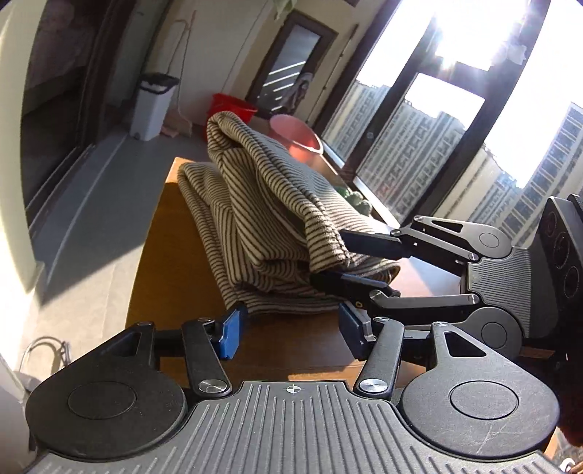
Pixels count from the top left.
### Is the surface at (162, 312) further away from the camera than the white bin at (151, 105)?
nope

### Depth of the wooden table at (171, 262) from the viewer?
0.19 m from the camera.

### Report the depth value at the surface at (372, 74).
Maybe 1.79 m.

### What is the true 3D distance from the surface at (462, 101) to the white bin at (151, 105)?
roughly 1.69 m

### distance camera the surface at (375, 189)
Depth: 1.65 m.

